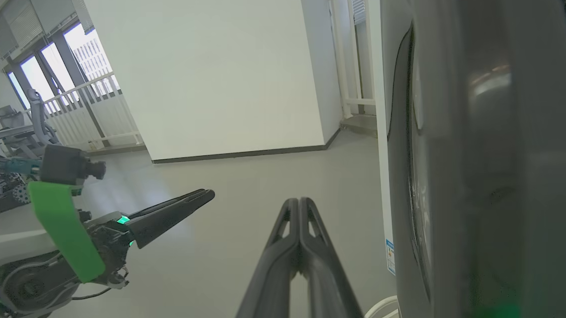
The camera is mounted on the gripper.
What is the true 3D distance from the spot at <83, 170> to the spot at <239, 43>?
A. 4.60 m B. 0.83 m C. 1.47 m D. 2.60 m
Answer: C
Find how much deeper the spot at <107, 27> is than the spot at <184, 8> in this image.
A. 0.42 m B. 0.12 m C. 0.18 m D. 0.28 m
Answer: D
Is it more than 0.41 m from the camera to the spot at <83, 170>?
A. Yes B. No
Answer: B
Now find how far the spot at <184, 8> is from the spot at <107, 27>.
A. 1.48 m B. 0.73 m C. 2.10 m D. 1.04 m
Answer: B
Distance of the spot at <241, 47> relative to the spot at <183, 41>?
A. 0.14 m B. 0.24 m C. 0.42 m D. 0.75 m
Answer: C
At what distance from the camera does the spot at <183, 41> appear?
A. 0.76 m B. 2.37 m C. 1.62 m D. 1.11 m
Answer: C
